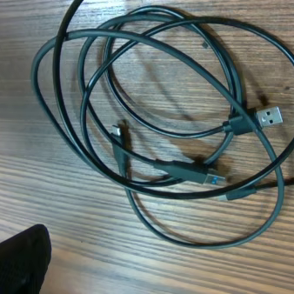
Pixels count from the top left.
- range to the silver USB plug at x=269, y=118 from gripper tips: 9.6 cm
